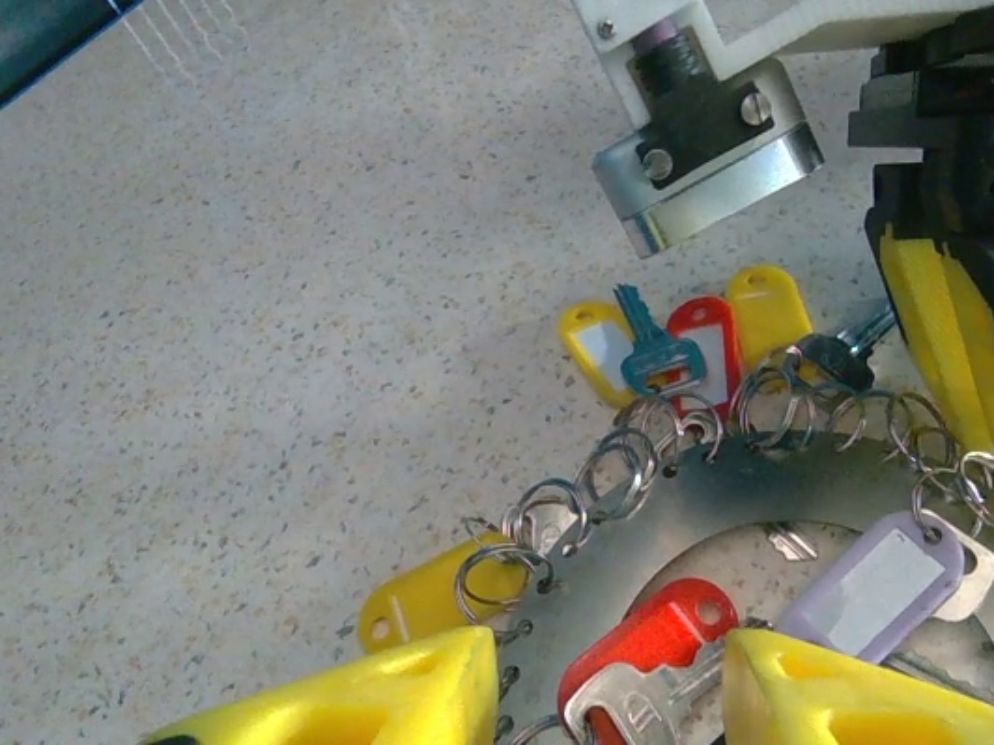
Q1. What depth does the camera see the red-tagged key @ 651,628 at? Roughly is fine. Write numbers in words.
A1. Seventeen centimetres.

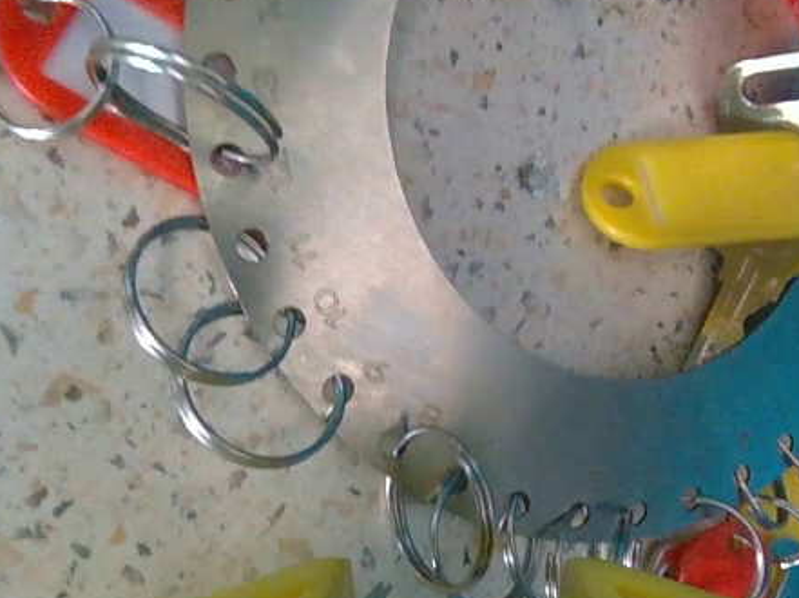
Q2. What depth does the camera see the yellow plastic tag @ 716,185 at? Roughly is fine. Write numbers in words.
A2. Twelve centimetres.

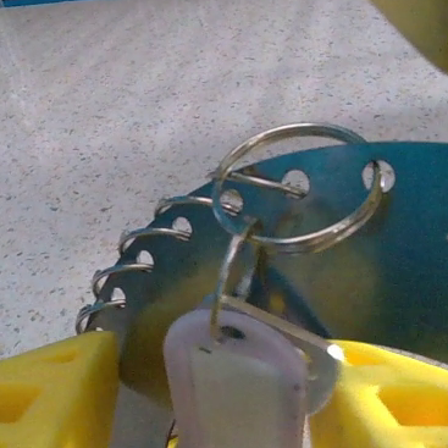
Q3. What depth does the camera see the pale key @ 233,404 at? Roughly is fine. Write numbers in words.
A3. Seven centimetres.

